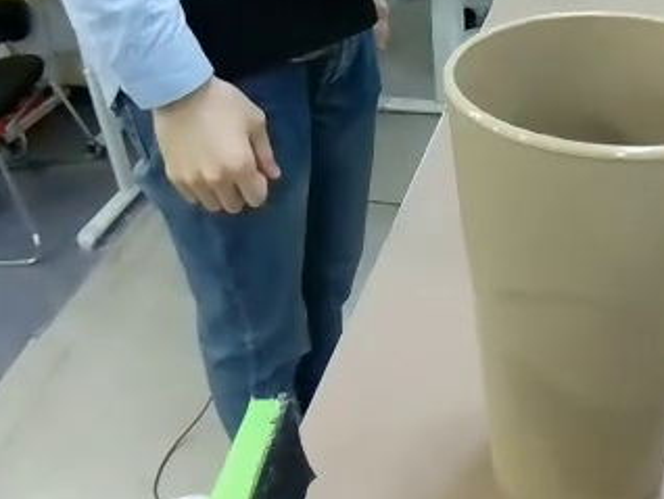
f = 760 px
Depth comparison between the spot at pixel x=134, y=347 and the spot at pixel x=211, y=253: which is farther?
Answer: The spot at pixel x=134, y=347
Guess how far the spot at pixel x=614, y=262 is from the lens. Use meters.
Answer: 0.16 m
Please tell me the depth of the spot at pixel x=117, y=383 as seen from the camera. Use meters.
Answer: 1.58 m
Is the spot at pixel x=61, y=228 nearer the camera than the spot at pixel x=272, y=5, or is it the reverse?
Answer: The spot at pixel x=272, y=5
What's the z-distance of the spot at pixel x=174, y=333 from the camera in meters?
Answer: 1.70 m
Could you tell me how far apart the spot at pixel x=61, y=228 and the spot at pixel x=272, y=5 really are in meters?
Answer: 1.67 m
